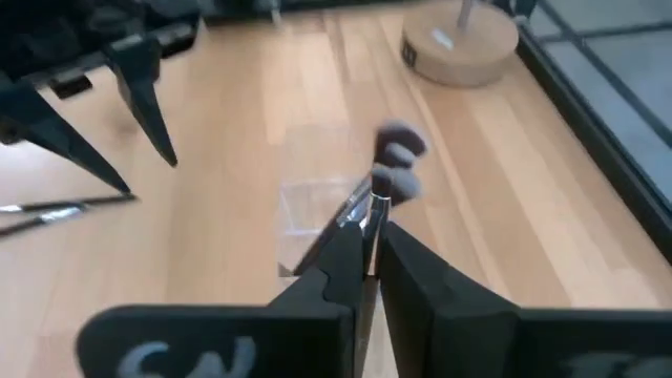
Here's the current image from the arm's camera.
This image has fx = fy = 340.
What's the distance from my viewpoint to the surface at (235, 226)?
A) 13.2 inches
B) 9.2 inches

A) 13.2 inches

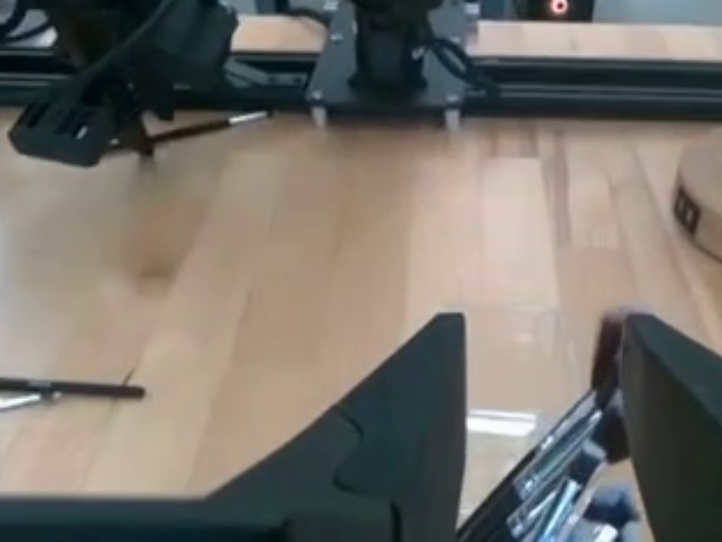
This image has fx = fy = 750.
What's the distance from my viewpoint to the surface at (123, 82)?
A) 20.4 inches
B) 9.6 inches

A) 20.4 inches

